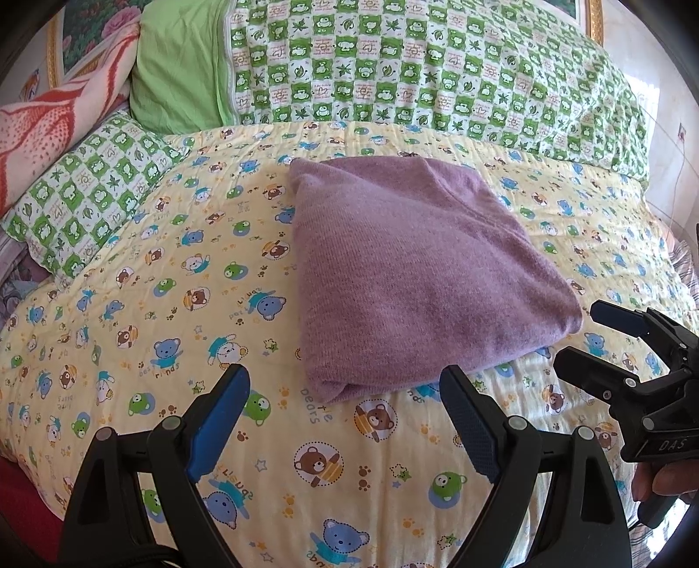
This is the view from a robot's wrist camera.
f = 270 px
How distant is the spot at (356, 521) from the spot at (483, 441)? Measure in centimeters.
11.8 cm.
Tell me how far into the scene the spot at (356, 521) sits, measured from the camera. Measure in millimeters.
125 mm.
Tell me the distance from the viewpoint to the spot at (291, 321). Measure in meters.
0.233 m.
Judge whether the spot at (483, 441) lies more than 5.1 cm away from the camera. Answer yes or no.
Yes.
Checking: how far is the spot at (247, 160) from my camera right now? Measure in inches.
15.3 in.
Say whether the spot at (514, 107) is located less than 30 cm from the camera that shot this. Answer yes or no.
No.
